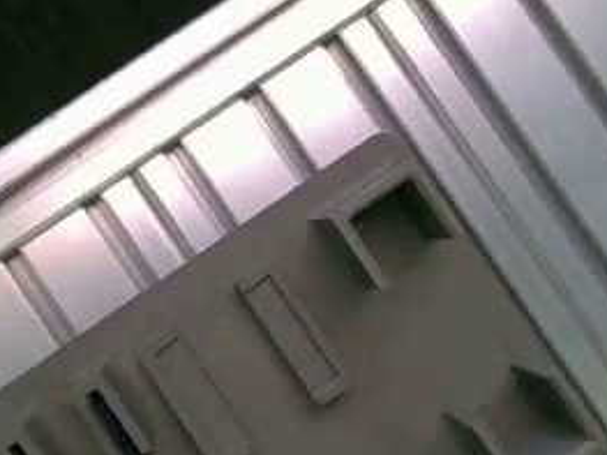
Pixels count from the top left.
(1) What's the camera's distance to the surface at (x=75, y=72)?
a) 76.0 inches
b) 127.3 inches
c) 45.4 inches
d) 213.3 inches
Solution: c
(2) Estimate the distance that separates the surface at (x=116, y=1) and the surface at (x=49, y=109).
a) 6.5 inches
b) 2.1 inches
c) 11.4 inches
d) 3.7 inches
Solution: a
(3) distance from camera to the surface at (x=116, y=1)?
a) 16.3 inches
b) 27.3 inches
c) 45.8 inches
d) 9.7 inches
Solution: c
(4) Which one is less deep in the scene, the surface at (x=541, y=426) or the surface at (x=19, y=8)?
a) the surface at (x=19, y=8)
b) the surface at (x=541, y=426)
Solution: b
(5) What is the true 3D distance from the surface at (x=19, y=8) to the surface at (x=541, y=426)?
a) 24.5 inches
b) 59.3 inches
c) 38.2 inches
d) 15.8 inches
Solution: c
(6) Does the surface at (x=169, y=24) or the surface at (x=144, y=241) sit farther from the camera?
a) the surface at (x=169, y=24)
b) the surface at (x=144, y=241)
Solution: a
